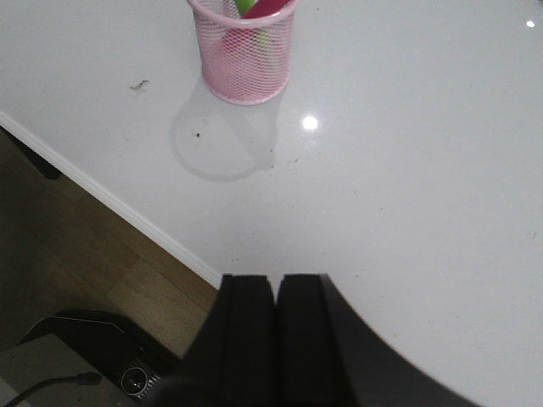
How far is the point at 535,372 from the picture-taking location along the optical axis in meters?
0.301

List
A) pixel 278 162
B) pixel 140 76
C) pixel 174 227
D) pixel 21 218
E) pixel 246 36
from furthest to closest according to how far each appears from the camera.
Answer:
pixel 21 218
pixel 140 76
pixel 278 162
pixel 174 227
pixel 246 36

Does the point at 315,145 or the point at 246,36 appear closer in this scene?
the point at 246,36

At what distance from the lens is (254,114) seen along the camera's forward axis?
377mm

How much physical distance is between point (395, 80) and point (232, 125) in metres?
0.161

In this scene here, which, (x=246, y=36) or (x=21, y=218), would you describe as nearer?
(x=246, y=36)

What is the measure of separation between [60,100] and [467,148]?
0.362 metres

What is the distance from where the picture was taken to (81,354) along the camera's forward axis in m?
0.876

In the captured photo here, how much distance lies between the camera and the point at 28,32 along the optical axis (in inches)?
15.82

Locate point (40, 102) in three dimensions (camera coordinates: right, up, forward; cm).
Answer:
(-20.2, 8.1, 37.3)

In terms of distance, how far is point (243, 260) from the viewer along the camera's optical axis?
1.066 feet

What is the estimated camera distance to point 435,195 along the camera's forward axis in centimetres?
35.2

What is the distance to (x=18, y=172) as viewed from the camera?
3.928 ft

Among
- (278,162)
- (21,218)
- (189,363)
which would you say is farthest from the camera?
(21,218)

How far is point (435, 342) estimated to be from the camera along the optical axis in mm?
307

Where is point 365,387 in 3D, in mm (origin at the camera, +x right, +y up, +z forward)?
(16, -33, 71)

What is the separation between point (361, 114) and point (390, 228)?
0.360 feet

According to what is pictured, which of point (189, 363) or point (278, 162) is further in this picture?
point (278, 162)

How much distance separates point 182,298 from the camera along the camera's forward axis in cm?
107.8

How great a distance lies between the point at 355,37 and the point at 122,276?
90.4 cm

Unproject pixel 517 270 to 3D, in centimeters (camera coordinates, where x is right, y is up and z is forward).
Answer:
(19.5, -6.0, 33.0)

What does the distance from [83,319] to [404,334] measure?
0.879 metres

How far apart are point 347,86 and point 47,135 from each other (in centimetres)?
27.0
